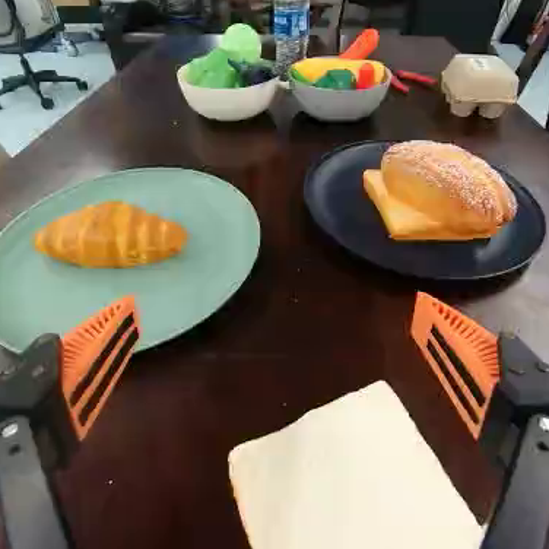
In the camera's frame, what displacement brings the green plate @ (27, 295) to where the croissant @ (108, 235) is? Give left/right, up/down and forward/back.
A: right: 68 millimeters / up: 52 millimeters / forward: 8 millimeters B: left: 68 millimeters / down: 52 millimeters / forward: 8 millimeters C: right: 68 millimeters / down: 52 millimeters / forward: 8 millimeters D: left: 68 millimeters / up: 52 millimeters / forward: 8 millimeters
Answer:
A: right: 68 millimeters / up: 52 millimeters / forward: 8 millimeters
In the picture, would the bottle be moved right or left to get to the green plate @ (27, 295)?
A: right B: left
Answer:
B: left
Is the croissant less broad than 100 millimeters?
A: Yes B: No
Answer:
A: Yes
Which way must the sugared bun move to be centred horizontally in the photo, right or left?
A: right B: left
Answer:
B: left
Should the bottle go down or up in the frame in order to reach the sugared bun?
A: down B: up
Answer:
A: down
